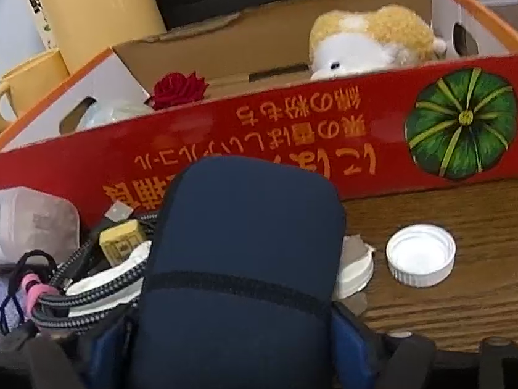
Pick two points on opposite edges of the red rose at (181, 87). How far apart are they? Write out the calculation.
Real size ~ 4.9 cm
Endpoints: (152, 94), (205, 82)
Size in the image = sqrt((205 - 152)**2 + (94 - 82)**2) = 54 px
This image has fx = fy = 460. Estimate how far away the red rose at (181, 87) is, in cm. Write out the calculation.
Distance from the camera = focal length * real size / size in the image = 460 * 4.9 / 54 = 41.7 cm
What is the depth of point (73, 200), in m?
0.272
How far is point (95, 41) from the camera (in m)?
0.508
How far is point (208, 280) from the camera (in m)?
0.132
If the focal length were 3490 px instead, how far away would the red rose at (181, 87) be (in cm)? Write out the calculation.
Distance from the camera = focal length * real size / size in the image = 3490 * 4.9 / 54 = 316.7 cm
